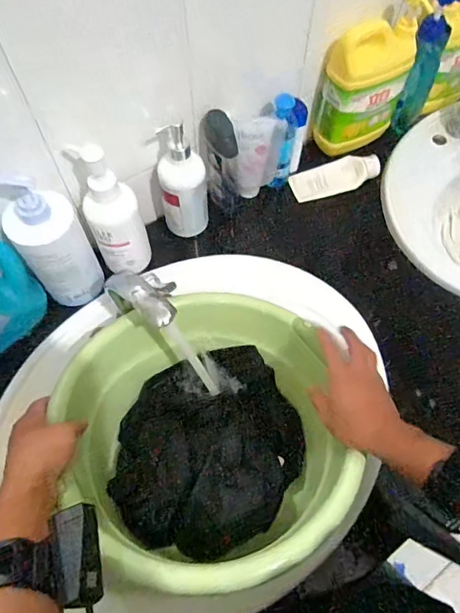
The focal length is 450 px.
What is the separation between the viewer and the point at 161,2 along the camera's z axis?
22.00 inches

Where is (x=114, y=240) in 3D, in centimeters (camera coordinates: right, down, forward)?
(-15.7, -9.0, 61.7)

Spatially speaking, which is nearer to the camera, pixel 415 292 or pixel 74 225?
pixel 74 225

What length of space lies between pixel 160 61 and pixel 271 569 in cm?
62.4

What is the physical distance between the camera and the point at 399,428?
452 mm

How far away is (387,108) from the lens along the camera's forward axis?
29.63 inches

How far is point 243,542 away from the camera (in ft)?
1.74

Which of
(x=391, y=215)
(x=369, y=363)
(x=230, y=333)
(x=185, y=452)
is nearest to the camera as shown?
(x=369, y=363)

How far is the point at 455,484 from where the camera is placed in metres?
0.40

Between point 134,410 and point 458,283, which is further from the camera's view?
point 458,283

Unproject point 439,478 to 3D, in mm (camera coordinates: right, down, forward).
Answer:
(194, 160, 403)

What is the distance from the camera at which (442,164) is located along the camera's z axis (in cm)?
83.6

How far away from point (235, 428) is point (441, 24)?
2.281 ft

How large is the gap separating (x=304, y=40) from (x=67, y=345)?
54.9 centimetres

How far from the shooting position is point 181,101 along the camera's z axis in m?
0.64

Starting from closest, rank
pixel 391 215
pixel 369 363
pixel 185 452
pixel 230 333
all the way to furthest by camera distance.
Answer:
pixel 369 363, pixel 185 452, pixel 230 333, pixel 391 215

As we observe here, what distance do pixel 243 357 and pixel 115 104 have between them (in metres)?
0.40

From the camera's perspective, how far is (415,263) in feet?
2.35

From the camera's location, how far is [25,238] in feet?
1.73

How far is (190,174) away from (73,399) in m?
0.34

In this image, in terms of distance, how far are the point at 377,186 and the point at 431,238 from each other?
0.13 meters

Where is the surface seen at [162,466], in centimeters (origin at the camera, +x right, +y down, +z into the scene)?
(-8.6, 20.6, 57.9)
